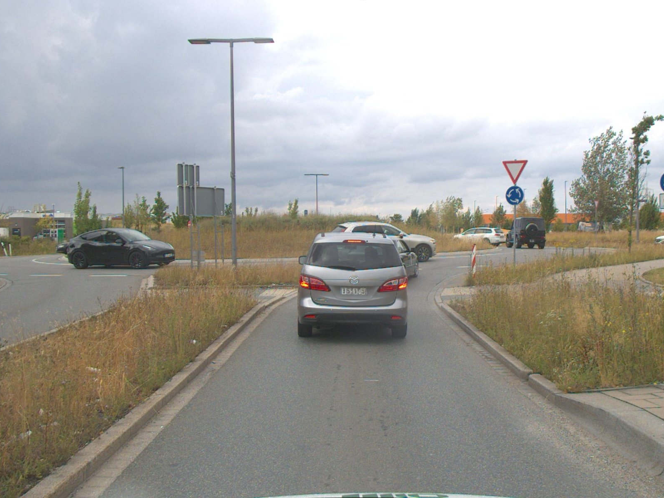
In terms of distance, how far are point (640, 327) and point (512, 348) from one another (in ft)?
7.40

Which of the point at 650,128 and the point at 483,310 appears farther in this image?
the point at 650,128

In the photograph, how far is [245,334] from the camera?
10.8 meters

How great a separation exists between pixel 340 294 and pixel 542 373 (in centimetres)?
332

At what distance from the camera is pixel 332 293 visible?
987 centimetres

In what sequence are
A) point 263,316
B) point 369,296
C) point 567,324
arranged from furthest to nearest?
point 263,316, point 369,296, point 567,324

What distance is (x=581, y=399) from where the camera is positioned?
6.22 metres

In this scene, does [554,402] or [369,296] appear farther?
[369,296]

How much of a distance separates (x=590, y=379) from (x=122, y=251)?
24.0 meters

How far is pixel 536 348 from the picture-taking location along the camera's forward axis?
26.4 feet

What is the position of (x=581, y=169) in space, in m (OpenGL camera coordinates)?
(25.63, 7.79, -67.86)

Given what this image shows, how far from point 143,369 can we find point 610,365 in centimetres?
477

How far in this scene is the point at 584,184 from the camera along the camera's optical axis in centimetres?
6775

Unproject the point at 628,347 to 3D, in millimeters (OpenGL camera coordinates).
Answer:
(2965, -942, -6599)

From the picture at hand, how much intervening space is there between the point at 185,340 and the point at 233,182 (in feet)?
41.5

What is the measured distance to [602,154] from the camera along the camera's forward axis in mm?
67054

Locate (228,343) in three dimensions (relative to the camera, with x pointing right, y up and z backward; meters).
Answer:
(-1.50, -1.31, -9.81)

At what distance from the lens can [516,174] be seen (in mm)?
21106

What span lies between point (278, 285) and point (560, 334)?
11.5 meters

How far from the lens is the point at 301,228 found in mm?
36722

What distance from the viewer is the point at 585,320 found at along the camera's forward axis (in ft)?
28.7

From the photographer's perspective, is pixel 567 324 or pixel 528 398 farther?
pixel 567 324

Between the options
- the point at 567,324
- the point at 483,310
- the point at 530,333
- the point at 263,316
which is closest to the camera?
the point at 567,324
